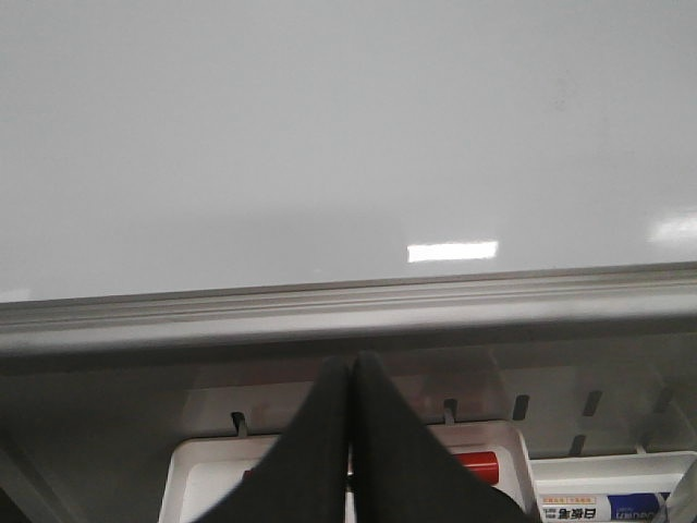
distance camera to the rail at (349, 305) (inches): 7.6
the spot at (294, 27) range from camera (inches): 7.7
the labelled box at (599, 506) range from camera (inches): 12.4
